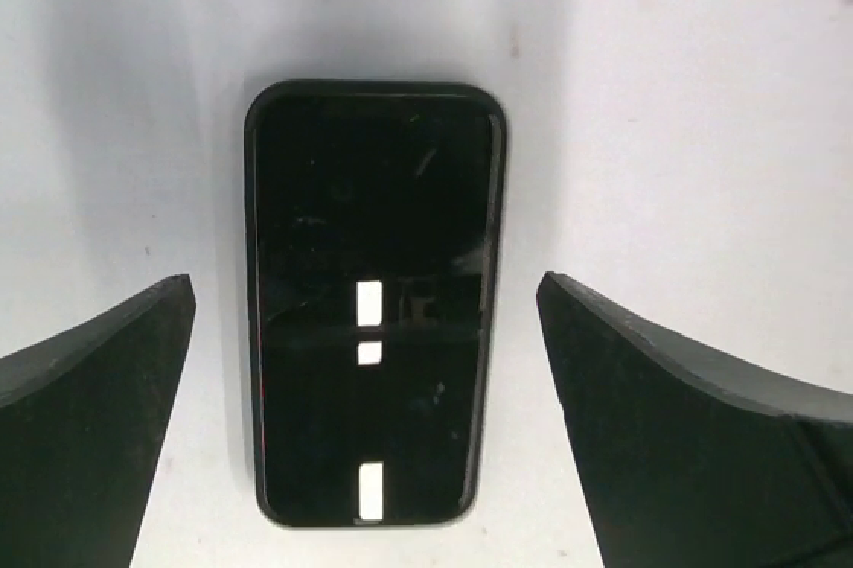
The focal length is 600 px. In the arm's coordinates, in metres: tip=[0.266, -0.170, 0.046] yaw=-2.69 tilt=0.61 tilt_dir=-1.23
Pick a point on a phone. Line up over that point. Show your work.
Phone: at (373, 296)
Spot straight below the gripper: (356, 240)
Gap right in the image ≈ 0.004 m
Gap up in the image ≈ -0.019 m
Image right, in the arm's axes = (cos(yaw), sin(yaw)) = (cos(-2.69), sin(-2.69)) = (-0.900, -0.436)
Image up, in the arm's axes = (-sin(yaw), cos(yaw)) = (0.436, -0.900)
Move = gap right × image right + gap up × image up = 0.004 × (-0.900, -0.436) + (-0.019) × (0.436, -0.900) = (-0.012, 0.015) m
New position = tip + move = (0.266, -0.170) + (-0.012, 0.015) = (0.254, -0.155) m
Length of the move = √((-0.012)² + 0.015²) = 0.019 m
Lined up to begin with (within 0.02 m)? 0.019 < 0.02, so yes
